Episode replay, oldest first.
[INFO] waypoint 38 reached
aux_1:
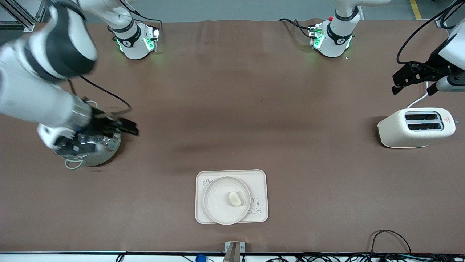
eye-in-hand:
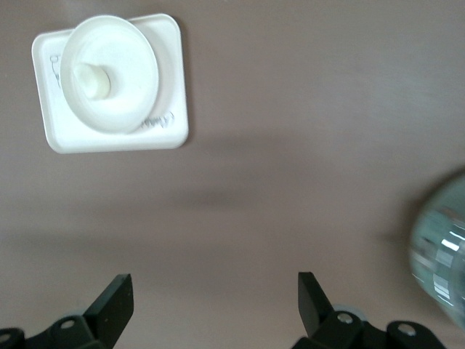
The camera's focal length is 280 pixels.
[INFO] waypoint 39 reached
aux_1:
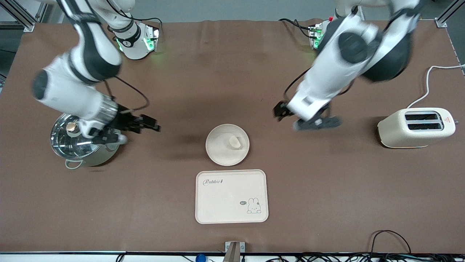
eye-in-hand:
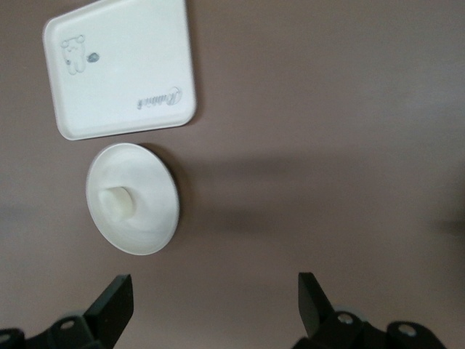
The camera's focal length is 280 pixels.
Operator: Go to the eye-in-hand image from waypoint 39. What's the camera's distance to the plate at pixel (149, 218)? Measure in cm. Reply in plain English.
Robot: The depth of the plate at pixel (149, 218) is 49.8 centimetres.
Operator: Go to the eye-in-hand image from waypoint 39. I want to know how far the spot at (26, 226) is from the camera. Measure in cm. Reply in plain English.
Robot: From the lens, the spot at (26, 226) is about 65.0 centimetres away.
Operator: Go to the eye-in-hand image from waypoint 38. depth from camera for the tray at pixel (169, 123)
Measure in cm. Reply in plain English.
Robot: The z-distance from the camera to the tray at pixel (169, 123) is 49.7 centimetres.
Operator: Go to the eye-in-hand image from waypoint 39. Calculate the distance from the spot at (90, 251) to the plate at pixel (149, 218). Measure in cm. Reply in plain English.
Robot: The Euclidean distance from the spot at (90, 251) to the plate at pixel (149, 218) measures 18.9 centimetres.
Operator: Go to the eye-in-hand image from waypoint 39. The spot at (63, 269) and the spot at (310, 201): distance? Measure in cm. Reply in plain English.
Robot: The real-world distance between the spot at (63, 269) and the spot at (310, 201) is approximately 57.0 centimetres.
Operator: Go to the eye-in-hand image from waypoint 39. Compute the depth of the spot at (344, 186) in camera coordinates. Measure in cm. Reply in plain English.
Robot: The camera is separated from the spot at (344, 186) by 37.0 centimetres.
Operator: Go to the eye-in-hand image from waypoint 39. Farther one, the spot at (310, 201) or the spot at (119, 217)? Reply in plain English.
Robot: Between the spot at (119, 217) and the spot at (310, 201), the one that lies farther from the camera is the spot at (119, 217).
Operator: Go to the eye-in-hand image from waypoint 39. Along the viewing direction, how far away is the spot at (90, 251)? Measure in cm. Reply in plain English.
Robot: The range from the camera to the spot at (90, 251) is 58.0 centimetres.
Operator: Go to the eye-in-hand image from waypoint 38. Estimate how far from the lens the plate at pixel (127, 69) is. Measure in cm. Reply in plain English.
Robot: The plate at pixel (127, 69) appears at a camera distance of 49.8 centimetres.
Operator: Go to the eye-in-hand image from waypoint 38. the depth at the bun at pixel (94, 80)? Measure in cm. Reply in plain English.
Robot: Measured from the camera, the bun at pixel (94, 80) is 48.5 centimetres away.
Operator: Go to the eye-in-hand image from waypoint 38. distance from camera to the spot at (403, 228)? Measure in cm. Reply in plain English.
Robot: Seen from the camera, the spot at (403, 228) lies at a depth of 43.7 centimetres.
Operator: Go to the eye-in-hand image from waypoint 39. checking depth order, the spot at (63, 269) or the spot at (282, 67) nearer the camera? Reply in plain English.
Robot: Looking at the spot at (63, 269) and the spot at (282, 67), the camera sits closer to the spot at (282, 67).
